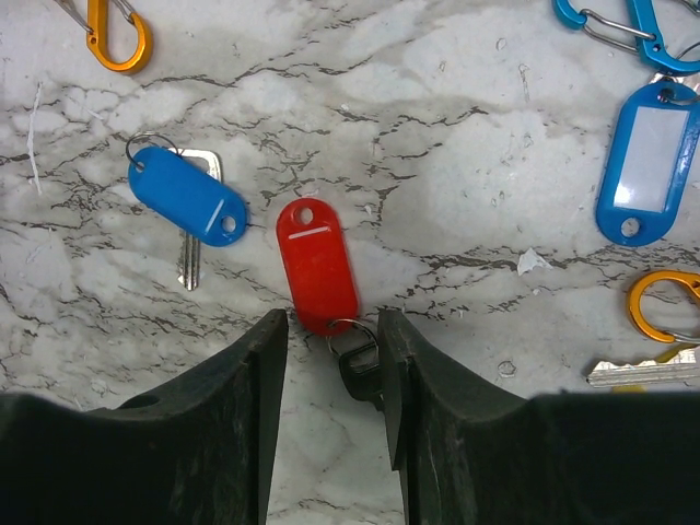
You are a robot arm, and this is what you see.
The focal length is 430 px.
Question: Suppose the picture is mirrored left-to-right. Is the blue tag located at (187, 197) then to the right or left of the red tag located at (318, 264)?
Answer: Right

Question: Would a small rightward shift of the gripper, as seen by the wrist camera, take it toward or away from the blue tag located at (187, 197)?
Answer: Away from

